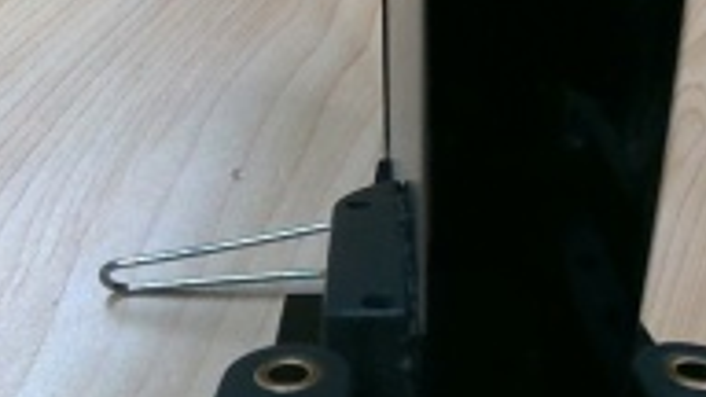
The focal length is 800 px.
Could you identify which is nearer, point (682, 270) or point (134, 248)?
point (134, 248)

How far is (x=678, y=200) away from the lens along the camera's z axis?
257 millimetres

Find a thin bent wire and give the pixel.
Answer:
[218,259]

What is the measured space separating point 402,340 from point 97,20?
21.5 cm

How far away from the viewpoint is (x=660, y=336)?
0.224 metres

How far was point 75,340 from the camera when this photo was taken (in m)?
0.198

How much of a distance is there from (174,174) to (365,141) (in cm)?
5.9

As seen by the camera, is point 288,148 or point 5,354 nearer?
point 5,354

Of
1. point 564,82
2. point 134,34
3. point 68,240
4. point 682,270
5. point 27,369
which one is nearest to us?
point 564,82

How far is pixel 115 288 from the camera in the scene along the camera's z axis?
208 mm

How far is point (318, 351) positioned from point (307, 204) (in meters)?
0.154

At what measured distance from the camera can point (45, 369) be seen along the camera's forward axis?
19.2 cm

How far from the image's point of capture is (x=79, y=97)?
0.800ft

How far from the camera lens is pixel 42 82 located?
246 mm

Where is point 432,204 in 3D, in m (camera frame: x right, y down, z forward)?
(0.006, 0.001, 0.062)

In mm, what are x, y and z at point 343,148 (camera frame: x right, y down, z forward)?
(-3, -15, 248)

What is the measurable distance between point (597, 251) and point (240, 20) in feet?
0.749

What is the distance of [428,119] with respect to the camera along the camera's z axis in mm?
60
